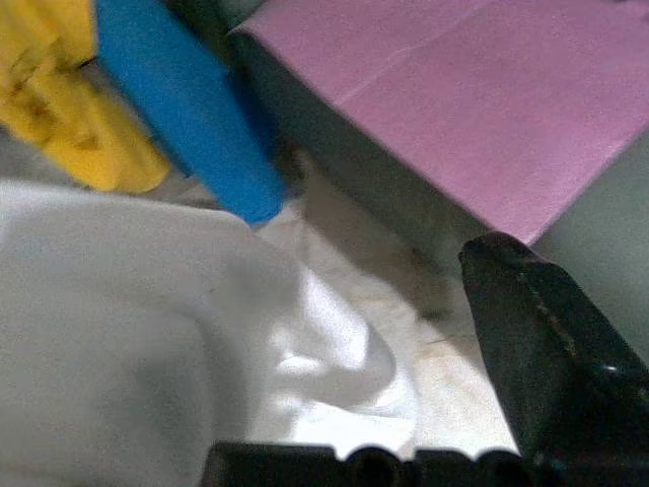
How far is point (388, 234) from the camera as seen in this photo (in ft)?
2.831

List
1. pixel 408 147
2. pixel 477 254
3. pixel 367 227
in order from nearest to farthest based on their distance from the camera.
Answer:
pixel 477 254 < pixel 408 147 < pixel 367 227

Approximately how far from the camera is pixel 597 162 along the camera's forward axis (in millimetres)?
402

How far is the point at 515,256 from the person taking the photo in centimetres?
7.9

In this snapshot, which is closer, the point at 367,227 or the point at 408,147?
the point at 408,147

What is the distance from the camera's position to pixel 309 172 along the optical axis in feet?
3.237

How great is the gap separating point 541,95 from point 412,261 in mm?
427

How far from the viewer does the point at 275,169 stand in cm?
101.3

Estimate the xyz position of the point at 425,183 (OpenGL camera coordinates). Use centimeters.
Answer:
(10.9, 6.1, -44.9)

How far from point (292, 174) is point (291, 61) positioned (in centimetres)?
46.5

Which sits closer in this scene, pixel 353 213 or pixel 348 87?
pixel 348 87

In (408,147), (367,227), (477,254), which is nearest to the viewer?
(477,254)

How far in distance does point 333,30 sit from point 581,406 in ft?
1.932

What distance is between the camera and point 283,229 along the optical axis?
3.013 ft

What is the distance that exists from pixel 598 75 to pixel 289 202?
0.635 metres

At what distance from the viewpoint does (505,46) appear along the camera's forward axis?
514 mm

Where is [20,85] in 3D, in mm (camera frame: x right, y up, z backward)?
(-441, 222, -596)

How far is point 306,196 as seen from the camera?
0.952 meters

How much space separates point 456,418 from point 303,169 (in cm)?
62.3

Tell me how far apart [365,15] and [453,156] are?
0.882 ft

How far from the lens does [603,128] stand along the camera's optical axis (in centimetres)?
42.1

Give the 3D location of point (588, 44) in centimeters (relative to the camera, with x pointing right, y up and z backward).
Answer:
(31.4, 23.3, -49.2)
